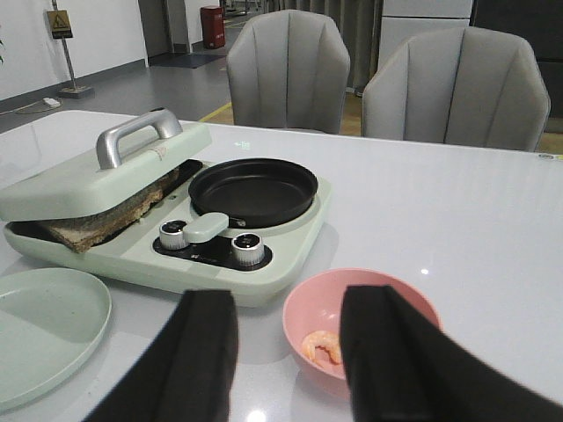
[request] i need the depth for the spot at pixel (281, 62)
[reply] about 178.1 cm
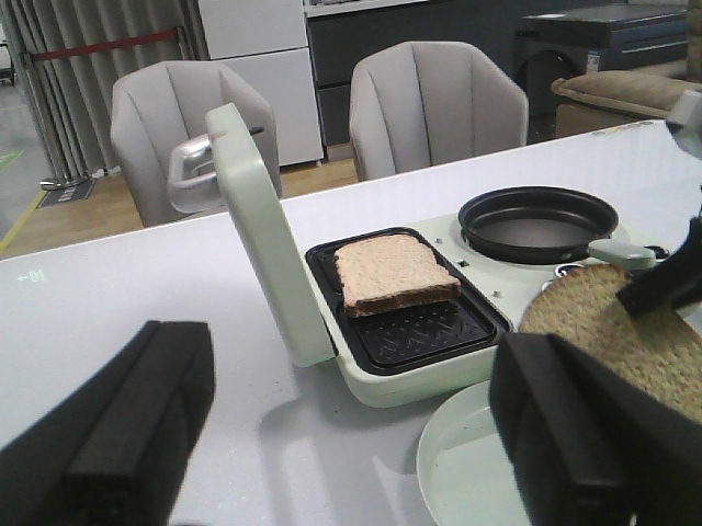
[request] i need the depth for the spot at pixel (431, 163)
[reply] about 150.1 cm
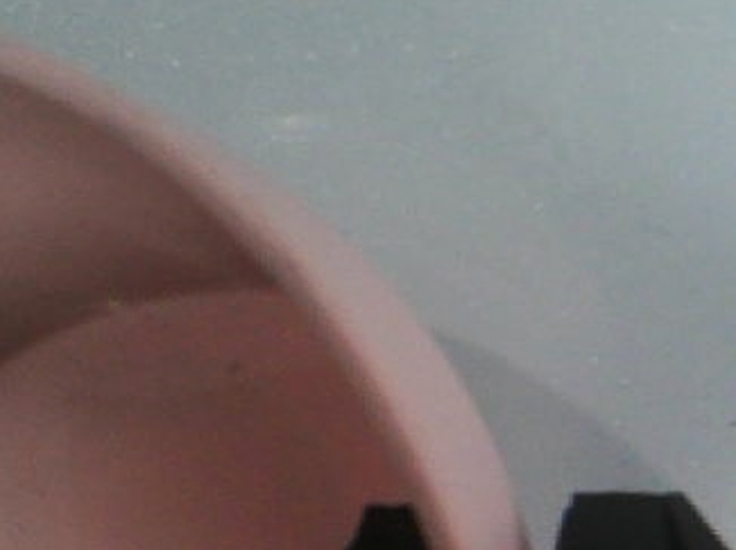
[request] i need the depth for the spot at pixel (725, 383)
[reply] about 15.8 cm
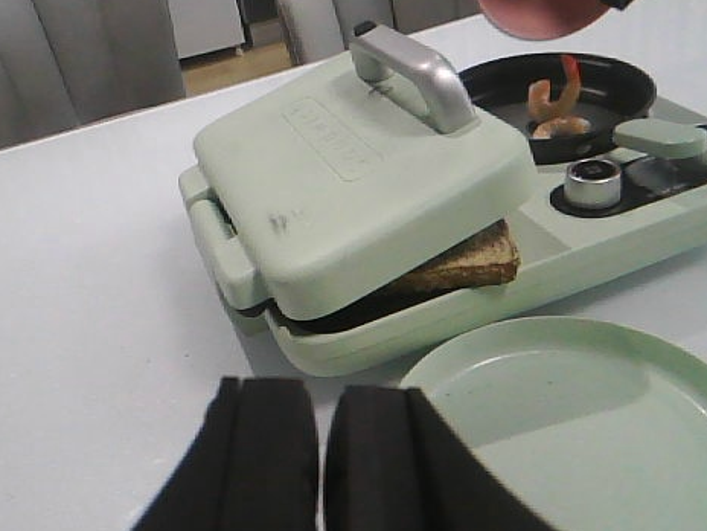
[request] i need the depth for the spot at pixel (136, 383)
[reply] about 48.6 cm
